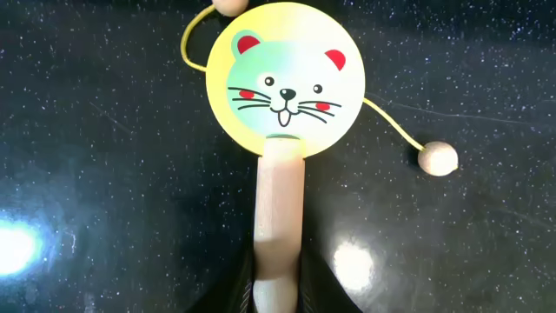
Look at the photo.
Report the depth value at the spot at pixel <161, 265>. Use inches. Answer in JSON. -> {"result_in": 3.9}
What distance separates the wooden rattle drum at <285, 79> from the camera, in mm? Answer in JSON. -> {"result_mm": 91}
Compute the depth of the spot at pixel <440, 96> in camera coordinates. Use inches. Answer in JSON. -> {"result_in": 4.1}
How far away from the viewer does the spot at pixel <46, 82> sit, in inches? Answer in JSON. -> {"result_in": 3.7}
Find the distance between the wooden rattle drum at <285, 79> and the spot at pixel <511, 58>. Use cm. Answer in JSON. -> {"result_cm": 8.6}
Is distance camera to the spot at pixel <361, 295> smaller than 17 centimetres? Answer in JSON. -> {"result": true}
